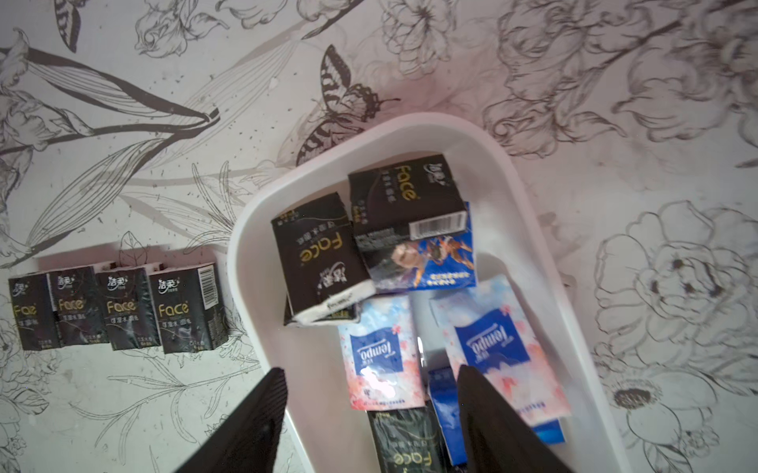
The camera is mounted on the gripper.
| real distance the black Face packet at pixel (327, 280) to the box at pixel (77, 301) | 23.3 cm. |
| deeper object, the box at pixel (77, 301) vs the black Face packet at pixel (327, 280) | The box. |
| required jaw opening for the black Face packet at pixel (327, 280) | 4.5 cm. |
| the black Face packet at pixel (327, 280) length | 6.5 cm. |
